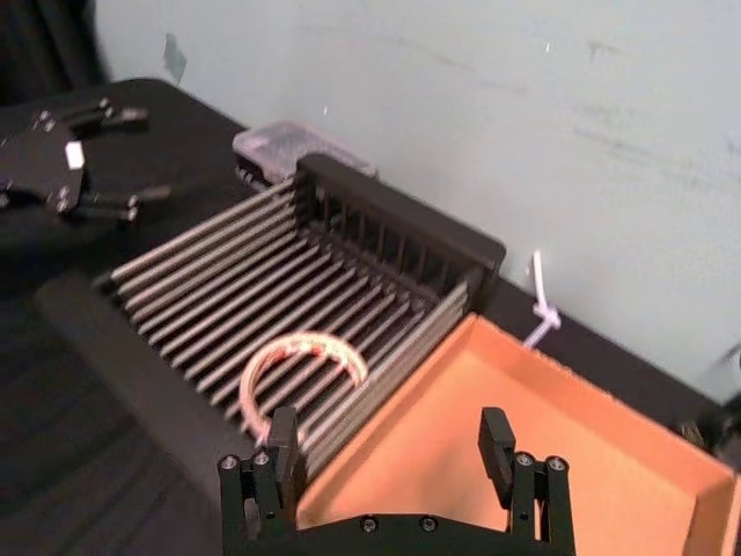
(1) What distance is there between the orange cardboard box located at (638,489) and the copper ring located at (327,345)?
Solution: around 24.2 centimetres
